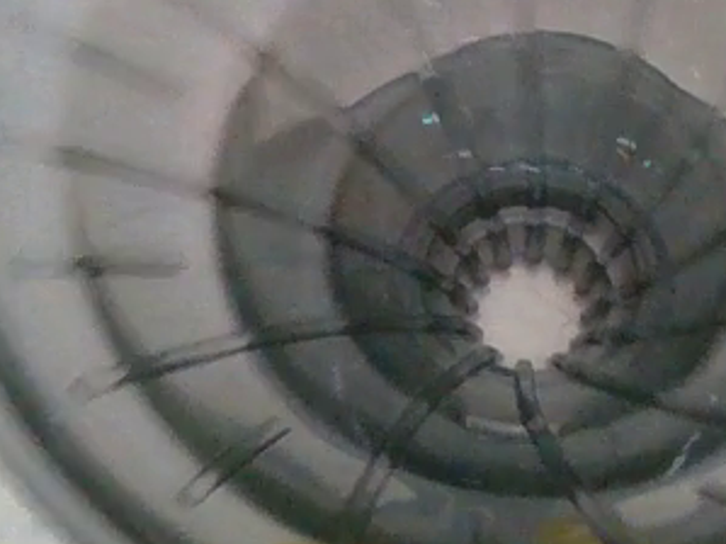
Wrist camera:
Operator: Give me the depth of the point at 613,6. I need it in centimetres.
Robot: 11.7 cm.
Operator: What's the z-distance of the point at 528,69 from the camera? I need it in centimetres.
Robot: 12.5 cm.
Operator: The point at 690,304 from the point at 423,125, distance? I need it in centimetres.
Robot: 4.2 cm.
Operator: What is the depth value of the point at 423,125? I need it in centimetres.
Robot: 12.8 cm.
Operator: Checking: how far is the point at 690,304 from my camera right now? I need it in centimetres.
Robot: 11.5 cm.
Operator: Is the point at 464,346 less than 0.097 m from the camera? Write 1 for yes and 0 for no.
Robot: 0
